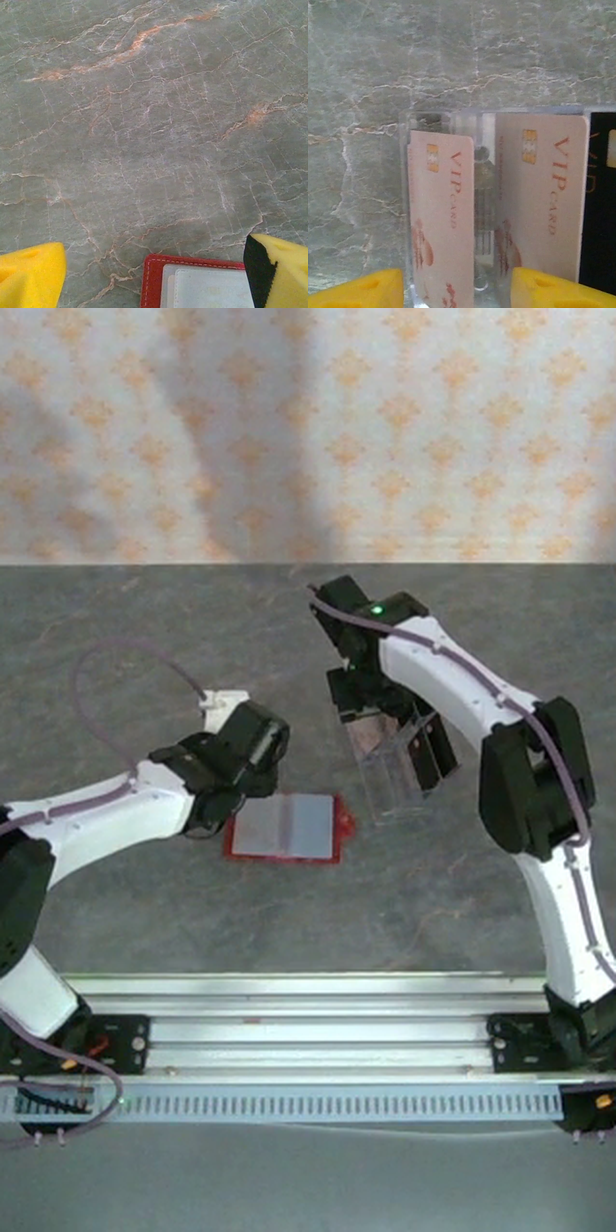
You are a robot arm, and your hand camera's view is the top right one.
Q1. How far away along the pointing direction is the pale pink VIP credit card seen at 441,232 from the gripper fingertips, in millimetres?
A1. 31 millimetres

